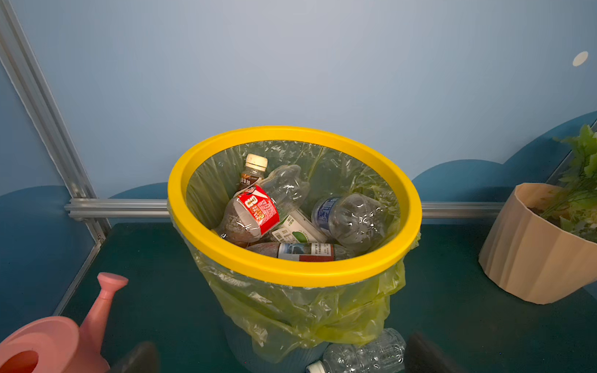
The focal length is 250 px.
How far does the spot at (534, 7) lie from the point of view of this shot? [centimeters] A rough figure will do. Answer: ~46 cm.
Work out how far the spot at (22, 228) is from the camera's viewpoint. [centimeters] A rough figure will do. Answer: ~37 cm.
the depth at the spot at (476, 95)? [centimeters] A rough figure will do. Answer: ~54 cm.
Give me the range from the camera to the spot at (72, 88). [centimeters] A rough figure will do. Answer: ~41 cm.
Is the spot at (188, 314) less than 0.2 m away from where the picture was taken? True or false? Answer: False.
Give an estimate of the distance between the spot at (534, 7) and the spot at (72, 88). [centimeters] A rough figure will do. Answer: ~79 cm.
